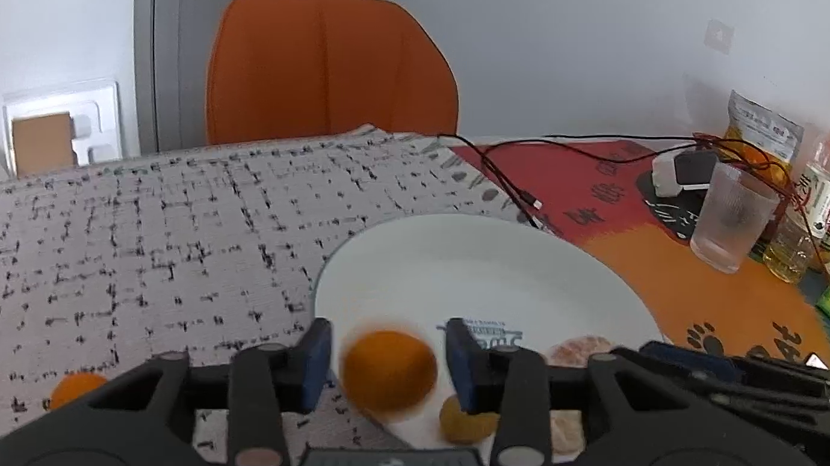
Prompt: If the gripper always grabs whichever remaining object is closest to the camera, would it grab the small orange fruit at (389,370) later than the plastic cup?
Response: no

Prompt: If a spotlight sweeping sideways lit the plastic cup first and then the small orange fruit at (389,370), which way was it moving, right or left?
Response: left

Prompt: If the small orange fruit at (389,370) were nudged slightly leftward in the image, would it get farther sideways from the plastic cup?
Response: yes

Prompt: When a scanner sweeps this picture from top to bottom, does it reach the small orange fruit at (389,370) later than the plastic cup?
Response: yes

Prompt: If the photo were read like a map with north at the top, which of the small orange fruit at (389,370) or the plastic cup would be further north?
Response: the plastic cup

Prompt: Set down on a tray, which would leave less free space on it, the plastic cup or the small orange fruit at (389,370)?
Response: the plastic cup

